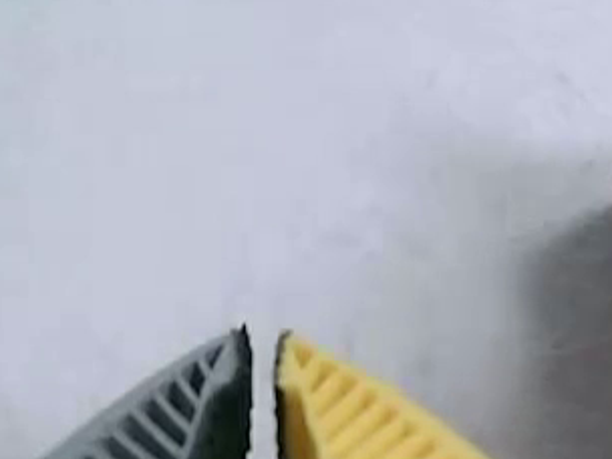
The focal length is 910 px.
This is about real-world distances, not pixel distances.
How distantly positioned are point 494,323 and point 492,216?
4.0 centimetres

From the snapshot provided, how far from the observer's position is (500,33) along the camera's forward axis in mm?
341

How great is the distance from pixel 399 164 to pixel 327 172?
24 millimetres

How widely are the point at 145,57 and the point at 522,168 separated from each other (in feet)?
0.495

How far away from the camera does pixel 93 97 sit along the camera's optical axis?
1.100ft

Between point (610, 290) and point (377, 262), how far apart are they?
0.221ft

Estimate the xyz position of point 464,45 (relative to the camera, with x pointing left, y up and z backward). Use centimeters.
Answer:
(-6.0, 6.9, -33.8)

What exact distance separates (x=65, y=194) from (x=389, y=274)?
0.113 meters

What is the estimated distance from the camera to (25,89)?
13.43 inches

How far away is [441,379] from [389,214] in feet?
0.199

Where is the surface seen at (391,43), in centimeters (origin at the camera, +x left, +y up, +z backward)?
(-3.3, 7.1, -34.2)

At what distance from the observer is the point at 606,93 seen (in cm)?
31.4

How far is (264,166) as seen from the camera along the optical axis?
0.999 ft

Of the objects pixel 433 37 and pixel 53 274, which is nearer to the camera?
pixel 53 274

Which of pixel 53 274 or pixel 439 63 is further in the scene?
pixel 439 63

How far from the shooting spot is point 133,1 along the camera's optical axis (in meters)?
0.374

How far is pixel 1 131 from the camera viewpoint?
1.072ft

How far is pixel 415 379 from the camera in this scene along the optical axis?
0.810 ft

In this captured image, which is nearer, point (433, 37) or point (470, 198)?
point (470, 198)

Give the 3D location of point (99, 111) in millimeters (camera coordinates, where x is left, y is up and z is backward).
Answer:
(75, 43, -330)

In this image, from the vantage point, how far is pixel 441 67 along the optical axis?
33.0cm
